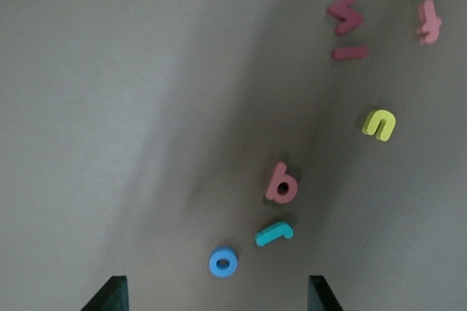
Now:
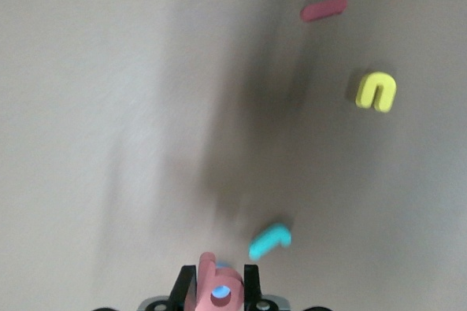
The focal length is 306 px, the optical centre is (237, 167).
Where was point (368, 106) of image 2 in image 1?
[371, 135]
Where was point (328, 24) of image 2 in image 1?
[351, 65]
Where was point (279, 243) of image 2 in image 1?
[283, 236]
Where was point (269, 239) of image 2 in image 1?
[274, 233]
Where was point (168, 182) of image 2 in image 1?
[199, 170]
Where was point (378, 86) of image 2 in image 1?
[382, 120]
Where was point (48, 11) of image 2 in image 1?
[132, 11]
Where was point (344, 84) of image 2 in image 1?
[355, 115]
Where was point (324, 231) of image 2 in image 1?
[319, 234]
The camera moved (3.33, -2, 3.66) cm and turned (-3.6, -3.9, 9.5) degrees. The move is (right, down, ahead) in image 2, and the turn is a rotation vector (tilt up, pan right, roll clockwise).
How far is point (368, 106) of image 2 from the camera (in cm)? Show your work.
Same point in image 1: (371, 135)
Lens distortion: small
Corrected for the turn = (371, 135) rotated by (3.6, 3.9, -9.5) degrees = (389, 90)
Parallax in x = 389 - 368 = 21 px
Pixels from centre = 389 - 237 = 152 px
Depth = (focal length * move right - pixels from centre * move ahead) / parallax = (306 * 3.33 - 152 * 3.66) / 21 = (1018.98 - 556.32) / 21 = 462.66 / 21 = 22.0 cm
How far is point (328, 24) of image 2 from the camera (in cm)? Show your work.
Same point in image 1: (351, 65)
Lens distortion: small
Corrected for the turn = (351, 65) rotated by (3.6, 3.9, -9.5) degrees = (357, 20)
Parallax in x = 357 - 328 = 29 px
Pixels from centre = 357 - 237 = 120 px
Depth = (focal length * move right - pixels from centre * move ahead) / parallax = (306 * 3.33 - 120 * 3.66) / 29 = (1018.98 - 439.2) / 29 = 579.78 / 29 = 20.0 cm
